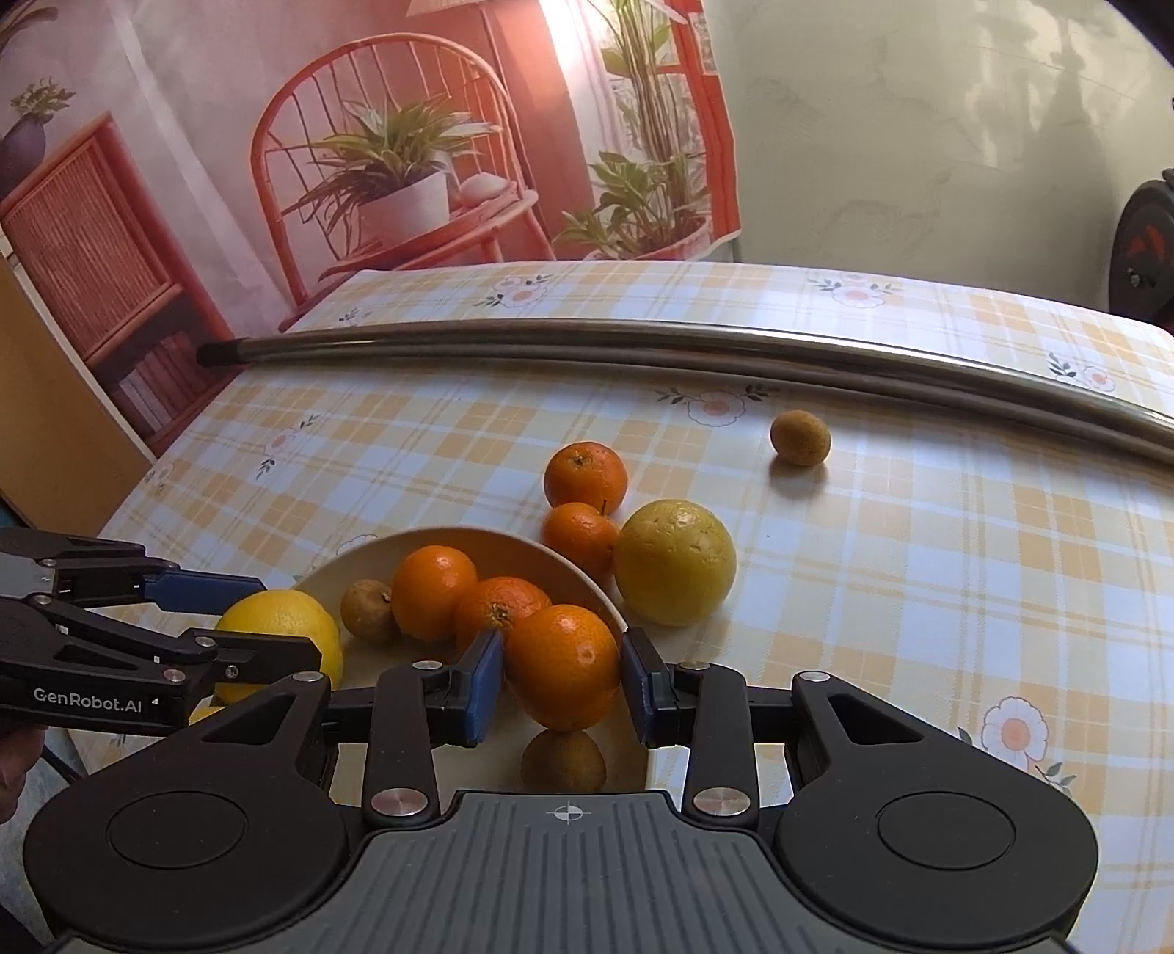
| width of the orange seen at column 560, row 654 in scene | 3.0cm |
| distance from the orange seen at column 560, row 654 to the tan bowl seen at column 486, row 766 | 8.3cm |
